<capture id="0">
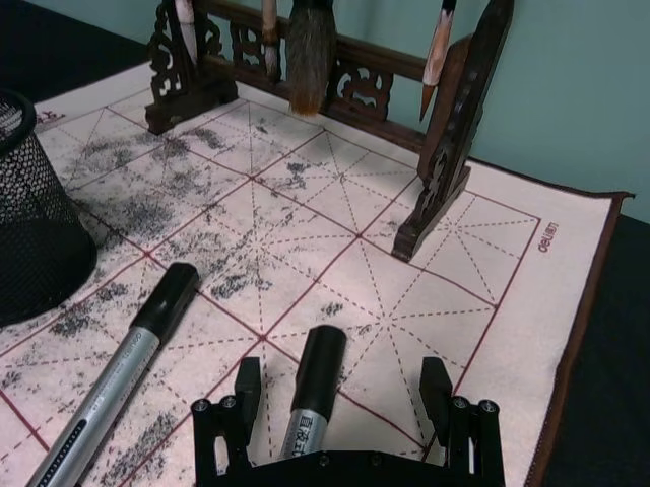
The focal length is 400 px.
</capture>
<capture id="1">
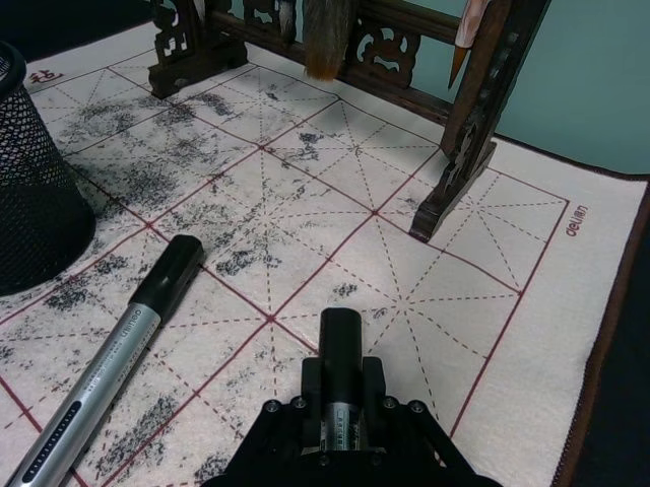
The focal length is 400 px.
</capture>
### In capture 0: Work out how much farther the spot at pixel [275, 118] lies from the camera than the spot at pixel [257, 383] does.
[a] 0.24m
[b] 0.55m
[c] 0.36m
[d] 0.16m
a

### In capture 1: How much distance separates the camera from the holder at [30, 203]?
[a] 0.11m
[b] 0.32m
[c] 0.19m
c

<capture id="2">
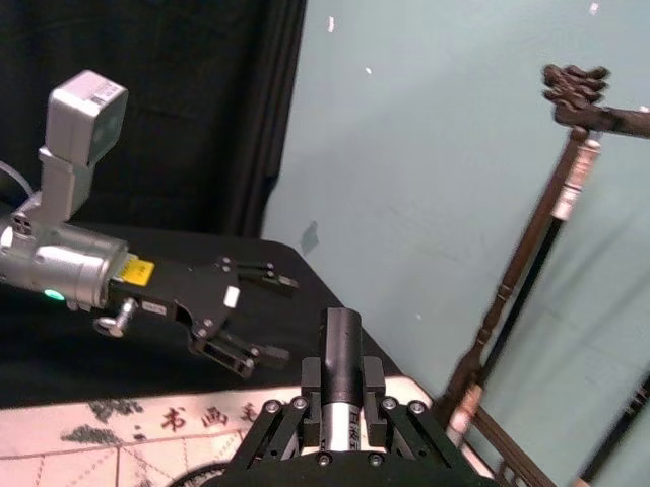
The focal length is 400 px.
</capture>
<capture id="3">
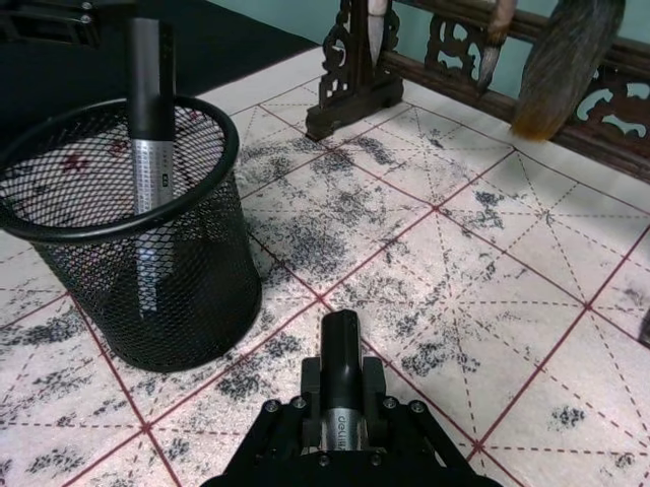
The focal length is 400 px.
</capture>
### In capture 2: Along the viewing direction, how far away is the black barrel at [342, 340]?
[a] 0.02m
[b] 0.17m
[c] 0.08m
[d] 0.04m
b

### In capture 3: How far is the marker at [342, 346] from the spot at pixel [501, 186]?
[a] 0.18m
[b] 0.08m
a

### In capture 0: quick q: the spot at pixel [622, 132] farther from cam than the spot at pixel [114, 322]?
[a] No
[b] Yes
b

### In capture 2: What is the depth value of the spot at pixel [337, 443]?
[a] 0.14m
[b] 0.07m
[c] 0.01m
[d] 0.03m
a

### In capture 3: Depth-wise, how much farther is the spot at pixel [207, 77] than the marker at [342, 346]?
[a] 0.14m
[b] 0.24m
b

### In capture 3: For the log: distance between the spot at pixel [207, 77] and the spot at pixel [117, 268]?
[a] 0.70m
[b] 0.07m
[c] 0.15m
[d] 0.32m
d

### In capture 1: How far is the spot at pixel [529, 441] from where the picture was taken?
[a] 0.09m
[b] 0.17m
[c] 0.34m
b

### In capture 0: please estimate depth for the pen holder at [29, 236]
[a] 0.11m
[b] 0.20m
b

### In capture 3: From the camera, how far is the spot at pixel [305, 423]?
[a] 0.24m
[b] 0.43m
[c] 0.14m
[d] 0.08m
c

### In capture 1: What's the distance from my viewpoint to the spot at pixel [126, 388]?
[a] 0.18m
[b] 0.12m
a

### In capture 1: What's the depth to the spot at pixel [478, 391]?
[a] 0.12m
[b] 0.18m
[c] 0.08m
b

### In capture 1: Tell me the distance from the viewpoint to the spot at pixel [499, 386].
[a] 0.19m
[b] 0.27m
a

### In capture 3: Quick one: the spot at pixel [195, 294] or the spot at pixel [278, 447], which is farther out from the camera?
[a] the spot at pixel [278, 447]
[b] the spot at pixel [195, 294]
b

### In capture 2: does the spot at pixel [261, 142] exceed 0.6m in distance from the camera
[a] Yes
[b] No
a

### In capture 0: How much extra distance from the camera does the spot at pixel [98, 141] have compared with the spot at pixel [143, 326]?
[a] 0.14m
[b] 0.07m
a

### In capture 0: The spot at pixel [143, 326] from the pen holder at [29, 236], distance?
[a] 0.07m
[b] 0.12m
a

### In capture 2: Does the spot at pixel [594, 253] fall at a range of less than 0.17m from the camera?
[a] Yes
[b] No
b

